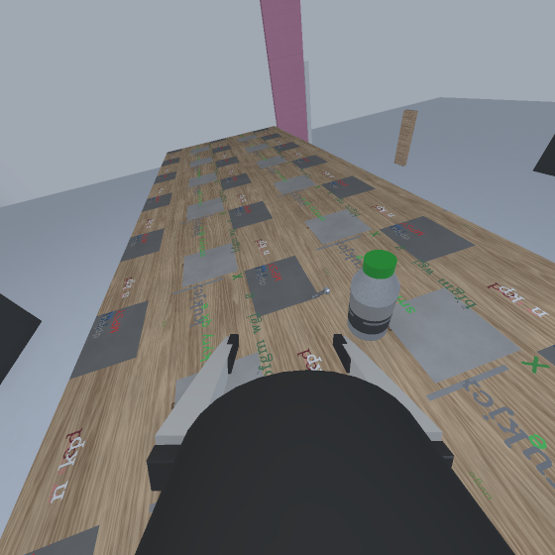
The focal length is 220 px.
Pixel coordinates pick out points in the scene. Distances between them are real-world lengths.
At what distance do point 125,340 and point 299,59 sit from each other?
7.756ft

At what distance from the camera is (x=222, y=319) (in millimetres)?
335

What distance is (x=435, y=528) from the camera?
0.031 metres

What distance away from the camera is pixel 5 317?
3.916ft

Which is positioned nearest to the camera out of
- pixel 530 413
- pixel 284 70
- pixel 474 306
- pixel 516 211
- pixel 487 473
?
pixel 487 473

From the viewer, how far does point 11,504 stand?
73.5 centimetres

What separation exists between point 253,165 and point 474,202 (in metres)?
1.653

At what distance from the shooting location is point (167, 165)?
111.1cm

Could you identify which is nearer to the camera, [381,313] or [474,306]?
[381,313]

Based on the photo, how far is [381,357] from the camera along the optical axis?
0.842 feet

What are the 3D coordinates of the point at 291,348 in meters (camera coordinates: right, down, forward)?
(0.018, 0.091, 0.283)

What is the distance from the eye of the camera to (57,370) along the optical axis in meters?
1.097

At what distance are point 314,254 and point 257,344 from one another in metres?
0.203

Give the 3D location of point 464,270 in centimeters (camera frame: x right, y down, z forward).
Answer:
(28.0, -1.1, 33.0)

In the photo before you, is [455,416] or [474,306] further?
[474,306]

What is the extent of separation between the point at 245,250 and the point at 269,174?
0.433 m

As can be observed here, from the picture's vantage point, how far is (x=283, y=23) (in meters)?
1.614
